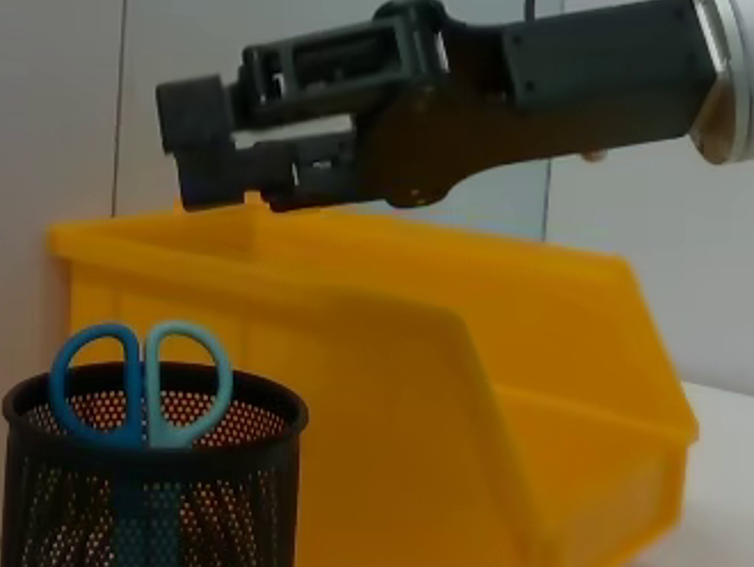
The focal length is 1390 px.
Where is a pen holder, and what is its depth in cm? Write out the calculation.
Location: (151, 517)
Edge pixels: (3, 513), (295, 513)
Size in pixels = 295 - 3 = 292 px
Real size: about 7.7 cm
Depth = focal length * real size / size in pixels = 1390 * 7.7 / 292 = 36.7 cm
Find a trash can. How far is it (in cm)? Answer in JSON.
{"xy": [391, 424], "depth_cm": 46.1}
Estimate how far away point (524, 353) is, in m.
0.57
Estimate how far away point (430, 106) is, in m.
0.37
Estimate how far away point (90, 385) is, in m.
0.41
